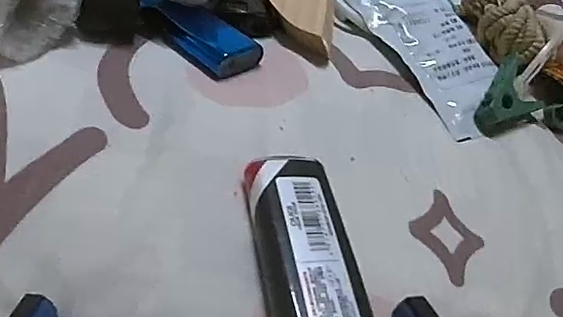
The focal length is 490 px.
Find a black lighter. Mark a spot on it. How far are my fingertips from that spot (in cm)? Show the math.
Where the fingertips would meet: pixel (218, 300), depth: about 13.1 cm
Black lighter: pixel (317, 304), depth: about 10.7 cm
Forward = object depth - fingertip depth = 10.7 - 13.1 = -2.4 cm
Right of the fingertips: about 2.3 cm
Down from the fingertips: about -0.5 cm
Distance = sqrt(forward^2 + right^2 + down^2) = sqrt((-2.4)^2 + 2.3^2 + (-0.5)^2) = 3.4 cm
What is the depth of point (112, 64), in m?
0.170
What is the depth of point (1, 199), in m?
0.121
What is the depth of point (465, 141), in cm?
17.5
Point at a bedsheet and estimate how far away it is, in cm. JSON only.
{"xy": [82, 232], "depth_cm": 11.9}
